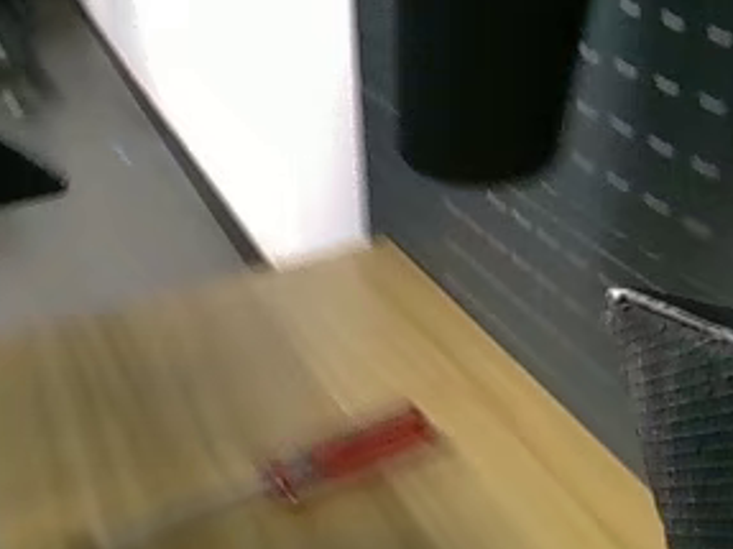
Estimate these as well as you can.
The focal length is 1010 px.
### For this photo, is the surface at [284, 407] or the surface at [652, 70] closer to the camera?
The surface at [652, 70].

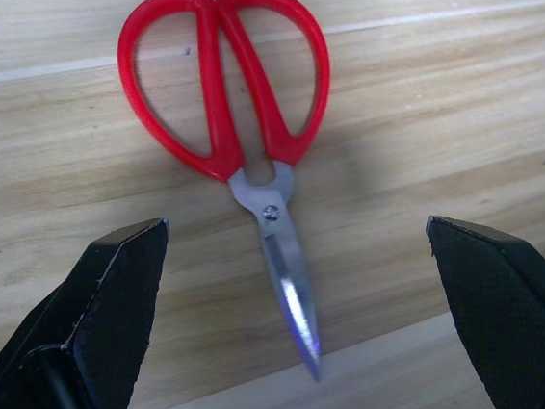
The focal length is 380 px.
### For this photo, is the surface at [77, 0] or the surface at [350, 27] closer to the camera?
The surface at [77, 0].

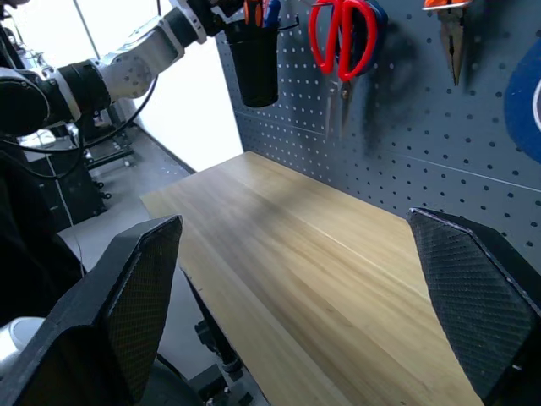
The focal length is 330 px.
### For this photo, is the surface at [455, 25] or the surface at [343, 139] closer to the camera?
The surface at [455, 25].

